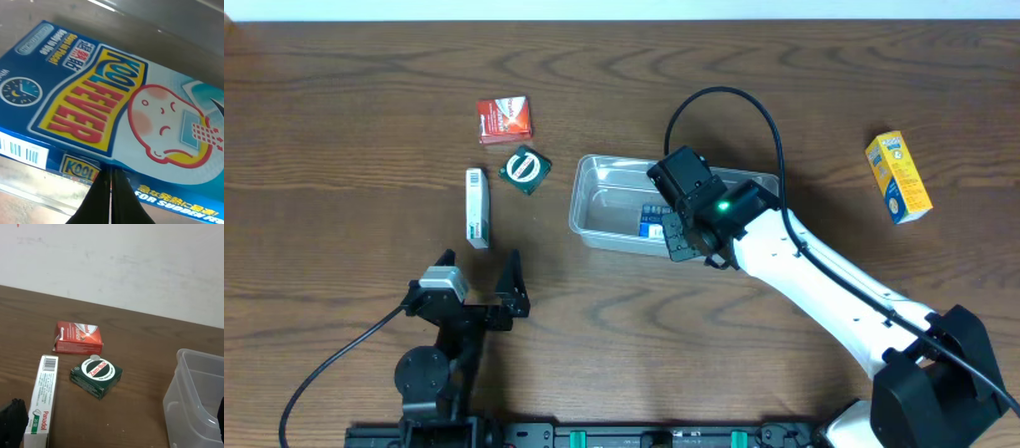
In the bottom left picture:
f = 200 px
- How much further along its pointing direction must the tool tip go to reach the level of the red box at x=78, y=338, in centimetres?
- roughly 27.0 centimetres
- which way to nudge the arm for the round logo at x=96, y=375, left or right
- left
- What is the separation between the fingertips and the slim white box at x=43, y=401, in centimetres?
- roughly 15.9 centimetres
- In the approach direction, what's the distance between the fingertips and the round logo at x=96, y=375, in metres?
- roughly 0.189 metres
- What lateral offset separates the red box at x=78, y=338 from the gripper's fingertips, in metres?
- 0.075 metres to the left
